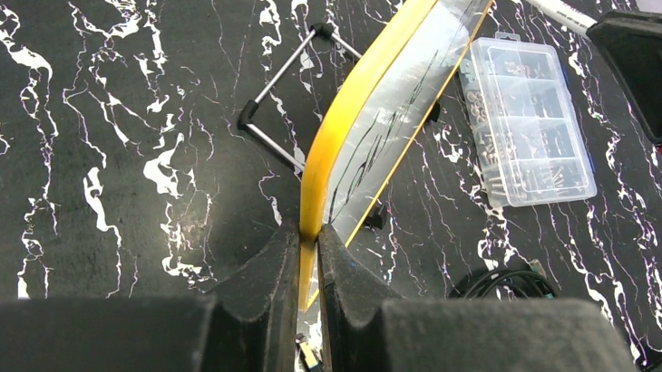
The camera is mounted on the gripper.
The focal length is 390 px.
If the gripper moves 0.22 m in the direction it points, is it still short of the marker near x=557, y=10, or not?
No.
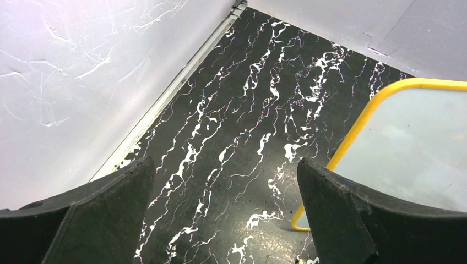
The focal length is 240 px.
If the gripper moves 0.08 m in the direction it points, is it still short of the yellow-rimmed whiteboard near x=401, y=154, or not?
No.
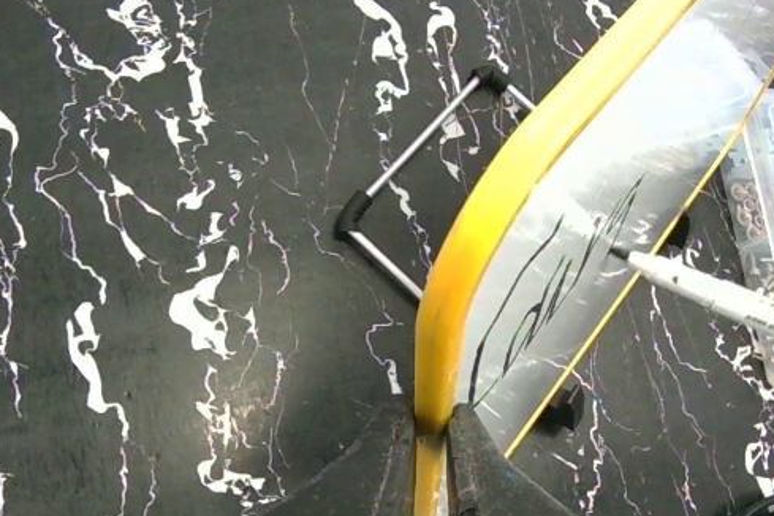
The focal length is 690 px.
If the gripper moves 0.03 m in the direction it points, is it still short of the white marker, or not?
Yes.
